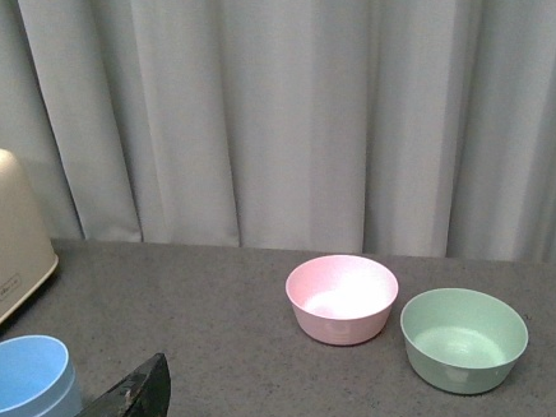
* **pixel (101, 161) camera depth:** 26.8 inches.
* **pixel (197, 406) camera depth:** 17.8 inches.
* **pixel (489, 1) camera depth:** 22.1 inches.
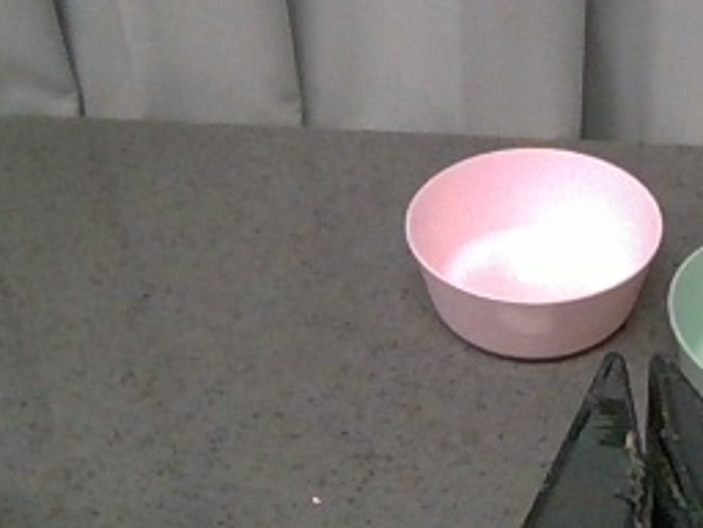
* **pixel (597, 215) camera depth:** 21.6 inches.
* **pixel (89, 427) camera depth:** 19.6 inches.
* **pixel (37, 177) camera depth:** 26.1 inches.
